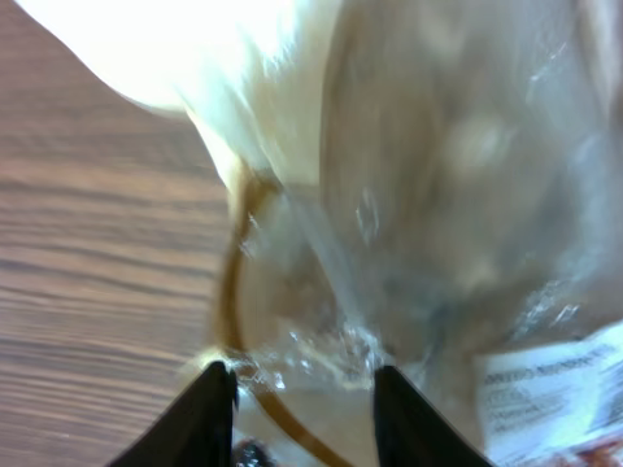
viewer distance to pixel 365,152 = 11.4 cm.
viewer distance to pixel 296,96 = 11.5 cm.
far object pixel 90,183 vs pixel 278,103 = Pixel 90,183.
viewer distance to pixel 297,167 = 11.7 cm.
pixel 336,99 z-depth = 11.4 cm.
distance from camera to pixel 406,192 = 11.4 cm.
